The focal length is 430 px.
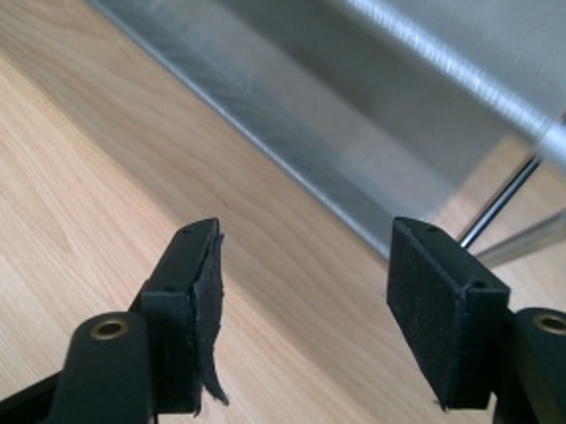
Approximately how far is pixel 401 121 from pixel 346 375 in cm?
19.7

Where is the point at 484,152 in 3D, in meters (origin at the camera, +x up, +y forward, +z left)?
(0.045, 0.334, -0.155)

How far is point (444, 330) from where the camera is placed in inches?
3.05

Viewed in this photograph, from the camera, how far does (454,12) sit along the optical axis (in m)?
0.146

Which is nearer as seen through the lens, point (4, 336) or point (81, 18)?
point (4, 336)

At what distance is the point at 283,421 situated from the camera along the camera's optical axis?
10.91 inches

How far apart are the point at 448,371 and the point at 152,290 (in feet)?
0.179

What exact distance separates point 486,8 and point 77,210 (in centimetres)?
29.5

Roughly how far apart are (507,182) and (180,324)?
0.318 m

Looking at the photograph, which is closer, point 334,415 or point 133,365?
point 133,365

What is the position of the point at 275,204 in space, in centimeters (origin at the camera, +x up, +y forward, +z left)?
(0.6, 32.4, 0.6)

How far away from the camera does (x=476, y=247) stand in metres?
0.311

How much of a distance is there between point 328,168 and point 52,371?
0.802 ft

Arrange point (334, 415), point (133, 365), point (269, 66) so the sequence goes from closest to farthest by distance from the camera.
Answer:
point (133, 365) < point (334, 415) < point (269, 66)

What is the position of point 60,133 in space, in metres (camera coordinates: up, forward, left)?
(0.064, 0.345, 0.182)

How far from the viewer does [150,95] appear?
1.167 ft

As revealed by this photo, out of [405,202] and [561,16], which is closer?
[561,16]

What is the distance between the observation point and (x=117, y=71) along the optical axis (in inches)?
14.32

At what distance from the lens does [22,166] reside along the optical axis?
1.103 feet

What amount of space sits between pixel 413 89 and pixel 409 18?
0.223 meters

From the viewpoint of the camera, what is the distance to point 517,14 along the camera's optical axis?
147 millimetres

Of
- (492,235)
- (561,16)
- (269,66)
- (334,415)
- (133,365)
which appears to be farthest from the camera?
(269,66)

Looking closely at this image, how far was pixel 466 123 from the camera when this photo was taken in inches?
13.49
